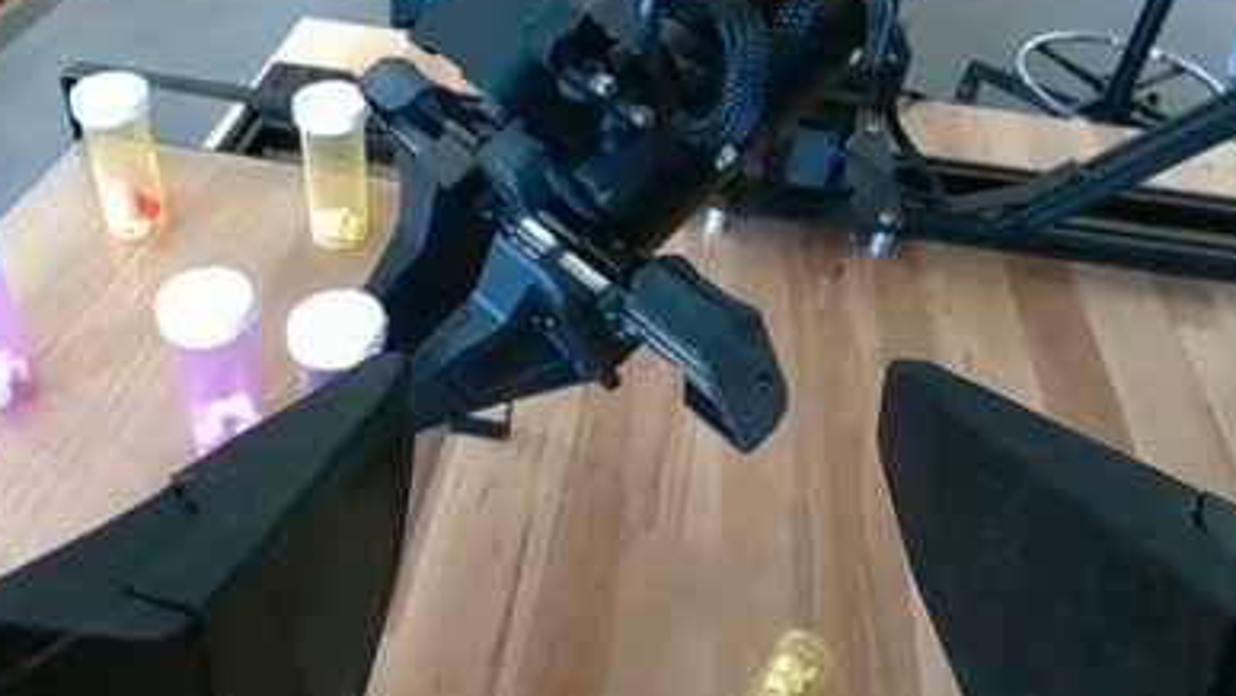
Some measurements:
How wide must the gripper open to fit around the white cap at (x=202, y=304)?
About 2.8 centimetres.

distance from the yellow bottle at (x=330, y=110) to the white cap at (x=202, y=304)?
About 10.5 centimetres.

